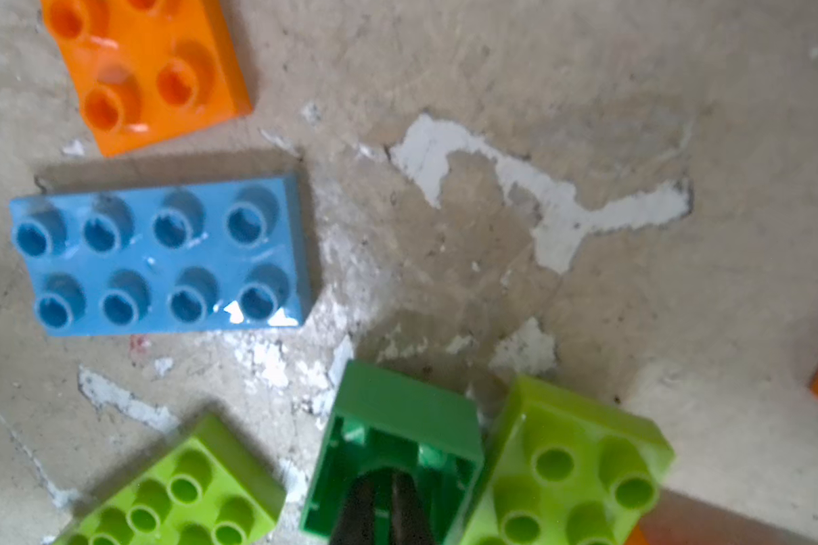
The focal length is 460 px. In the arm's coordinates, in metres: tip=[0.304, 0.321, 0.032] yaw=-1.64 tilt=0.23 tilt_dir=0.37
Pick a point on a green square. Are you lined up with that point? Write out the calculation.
Green square: at (404, 425)
Spot straight below the gripper: (381, 489)
Offset right in the image ~ 0.005 m
Offset up in the image ~ 0.016 m
Image right, in the arm's axes = (cos(yaw), sin(yaw)) = (cos(-1.64), sin(-1.64)) = (-0.069, -0.998)
Image up, in the arm's axes = (-sin(yaw), cos(yaw)) = (0.998, -0.069)
Move = offset right * image right + offset up * image up = 0.005 * (-0.069, -0.998) + 0.016 * (0.998, -0.069) = (0.016, -0.006) m
Target = tip + move = (0.304, 0.321) + (0.016, -0.006) = (0.320, 0.315) m
Distance to move = sqrt(0.016**2 + (-0.006)**2) = 0.017 m
Lined up (within 0.02 m)? 0.017 < 0.02, so yes
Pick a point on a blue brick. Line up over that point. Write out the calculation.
Blue brick: at (183, 256)
Spot straight below the gripper: (381, 489)
Offset right in the image ~ -0.044 m
Offset up in the image ~ 0.045 m
Image right, in the arm's axes = (cos(yaw), sin(yaw)) = (cos(-1.64), sin(-1.64)) = (-0.069, -0.998)
Image up, in the arm's axes = (-sin(yaw), cos(yaw)) = (0.998, -0.069)
Move = offset right * image right + offset up * image up = -0.044 * (-0.069, -0.998) + 0.045 * (0.998, -0.069) = (0.048, 0.041) m
Target = tip + move = (0.304, 0.321) + (0.048, 0.041) = (0.352, 0.362) m
Distance to move = sqrt(0.048**2 + 0.041**2) = 0.063 m
Lined up to begin with (within 0.02 m)? 0.063 >= 0.02, so no
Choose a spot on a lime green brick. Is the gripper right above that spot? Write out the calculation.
Lime green brick: at (201, 504)
Spot straight below the gripper: (381, 489)
Offset right in the image ~ -0.048 m
Offset up in the image ~ -0.019 m
Image right, in the arm's axes = (cos(yaw), sin(yaw)) = (cos(-1.64), sin(-1.64)) = (-0.069, -0.998)
Image up, in the arm's axes = (-sin(yaw), cos(yaw)) = (0.998, -0.069)
Move = offset right * image right + offset up * image up = -0.048 * (-0.069, -0.998) + (-0.019) * (0.998, -0.069) = (-0.016, 0.049) m
Target = tip + move = (0.304, 0.321) + (-0.016, 0.049) = (0.288, 0.370) m
Distance to move = sqrt((-0.016)**2 + 0.049**2) = 0.052 m
Lined up (within 0.02 m)? 0.052 >= 0.02, so no
